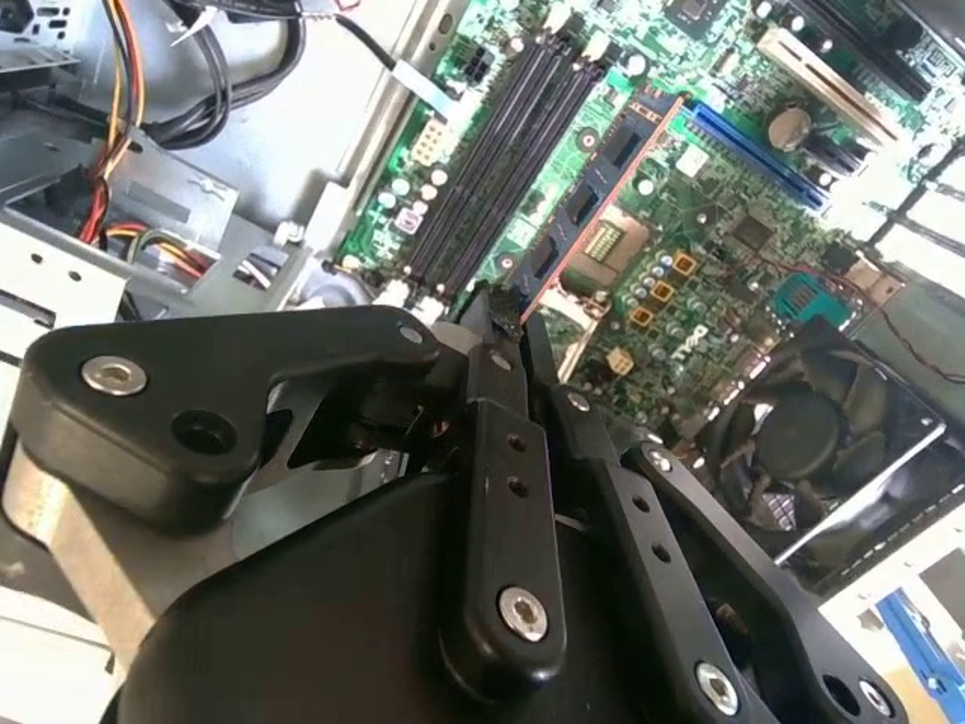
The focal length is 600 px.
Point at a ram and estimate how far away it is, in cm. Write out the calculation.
Position in the image: (596, 181)
Endpoints: (521, 295), (664, 93)
Apparent size = sqrt((664 - 521)**2 + (295 - 93)**2) = 247 px
Actual size ~ 6.1 cm
Distance = focal length * actual size / apparent size = 600 * 6.1 / 247 = 14.8 cm
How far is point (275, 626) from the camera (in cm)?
5.7
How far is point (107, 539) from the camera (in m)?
0.064
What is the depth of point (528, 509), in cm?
8.0
